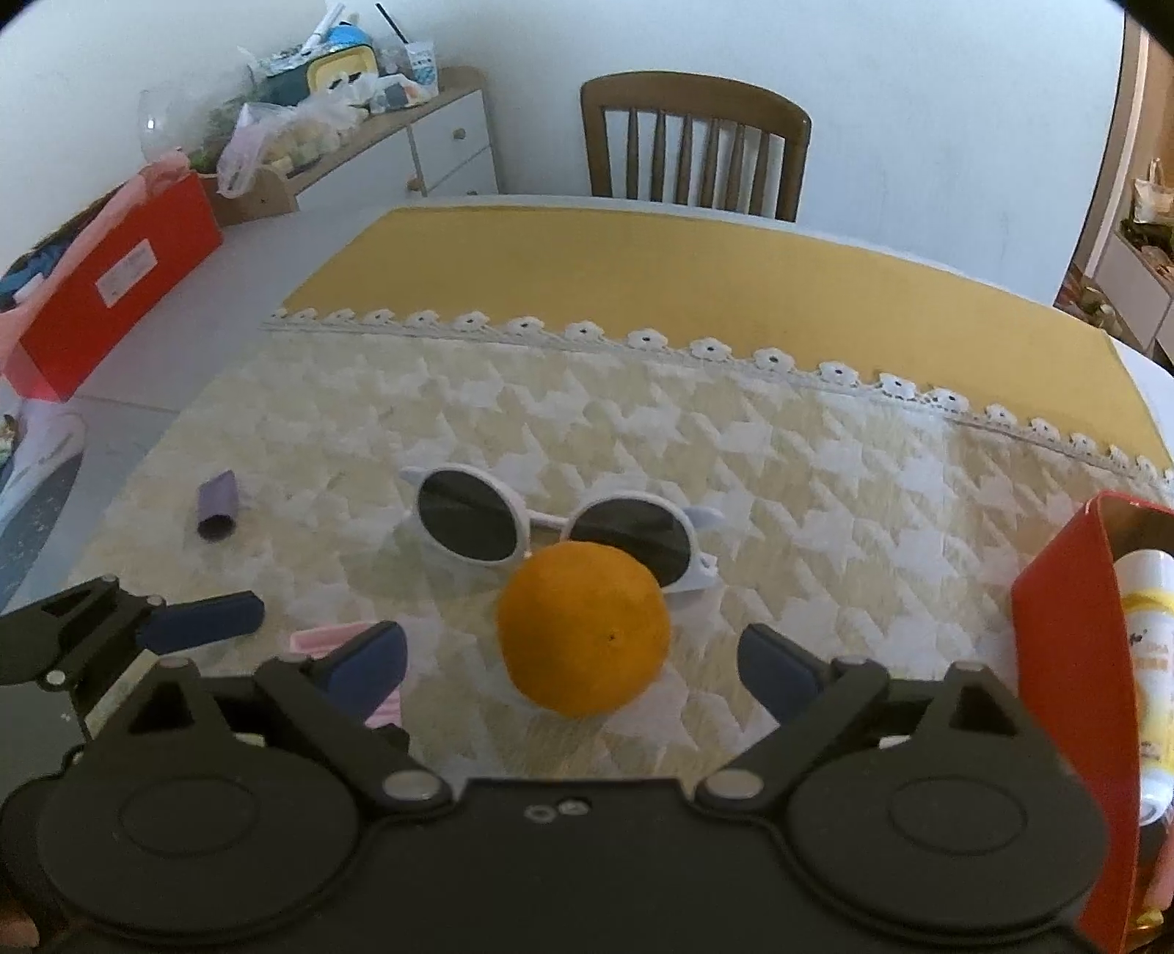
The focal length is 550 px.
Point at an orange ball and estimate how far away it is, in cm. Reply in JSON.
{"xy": [585, 627], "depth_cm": 12.9}
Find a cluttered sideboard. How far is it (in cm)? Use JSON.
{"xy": [434, 147], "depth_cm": 76.6}
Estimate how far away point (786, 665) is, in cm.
10.1
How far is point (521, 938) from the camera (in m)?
0.036
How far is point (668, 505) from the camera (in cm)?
17.7
